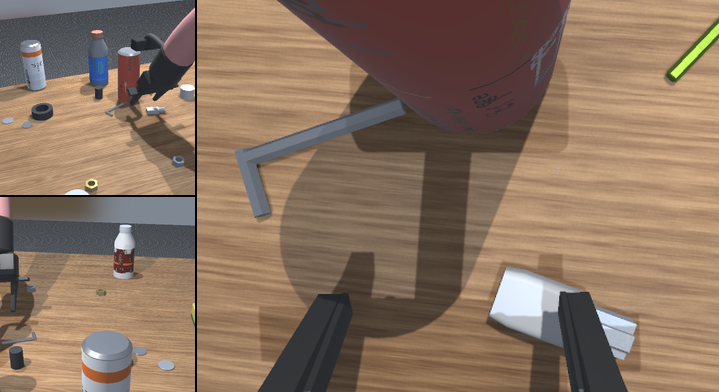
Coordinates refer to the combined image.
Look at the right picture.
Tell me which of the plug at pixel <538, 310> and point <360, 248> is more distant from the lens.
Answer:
point <360, 248>
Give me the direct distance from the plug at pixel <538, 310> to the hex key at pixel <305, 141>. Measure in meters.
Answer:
0.093 meters
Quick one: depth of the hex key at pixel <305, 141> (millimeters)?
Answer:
151 millimeters
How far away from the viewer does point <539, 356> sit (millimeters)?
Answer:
145 millimeters
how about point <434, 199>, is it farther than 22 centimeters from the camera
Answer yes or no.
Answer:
no
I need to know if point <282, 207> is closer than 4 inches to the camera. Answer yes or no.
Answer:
no
